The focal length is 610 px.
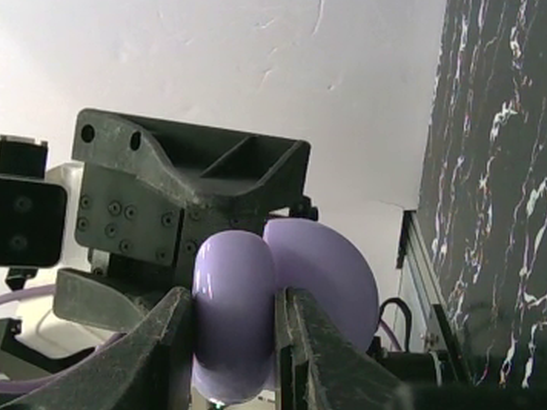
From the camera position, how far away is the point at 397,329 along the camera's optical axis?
0.898 meters

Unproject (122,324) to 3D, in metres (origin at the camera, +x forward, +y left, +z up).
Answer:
(0.236, 0.060, -0.047)

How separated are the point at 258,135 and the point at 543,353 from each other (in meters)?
0.255

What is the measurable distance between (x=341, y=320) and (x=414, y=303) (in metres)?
0.680

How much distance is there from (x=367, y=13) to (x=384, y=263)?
1.163 ft

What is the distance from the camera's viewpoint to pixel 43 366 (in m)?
0.458

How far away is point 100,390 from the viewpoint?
8.0 cm

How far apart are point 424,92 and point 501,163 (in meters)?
0.307

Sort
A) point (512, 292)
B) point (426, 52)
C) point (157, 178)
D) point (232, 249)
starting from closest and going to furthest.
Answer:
point (232, 249) → point (157, 178) → point (512, 292) → point (426, 52)

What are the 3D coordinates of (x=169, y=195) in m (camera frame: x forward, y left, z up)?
(0.200, 0.034, 0.003)

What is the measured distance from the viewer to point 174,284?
0.852ft

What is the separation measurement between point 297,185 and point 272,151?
21 mm

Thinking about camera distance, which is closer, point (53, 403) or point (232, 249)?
point (53, 403)

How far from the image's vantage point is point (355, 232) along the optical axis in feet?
2.844

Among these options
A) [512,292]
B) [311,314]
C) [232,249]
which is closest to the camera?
[311,314]

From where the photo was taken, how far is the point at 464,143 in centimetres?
59.4

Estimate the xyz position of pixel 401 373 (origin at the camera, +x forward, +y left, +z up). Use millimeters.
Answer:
(574, -123, -162)

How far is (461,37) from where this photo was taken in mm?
623

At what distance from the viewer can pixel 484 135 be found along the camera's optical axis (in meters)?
0.527

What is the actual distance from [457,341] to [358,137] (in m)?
0.319

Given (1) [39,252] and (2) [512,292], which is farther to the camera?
(2) [512,292]

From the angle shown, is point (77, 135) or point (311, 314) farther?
point (77, 135)

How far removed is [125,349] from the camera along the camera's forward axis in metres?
0.097
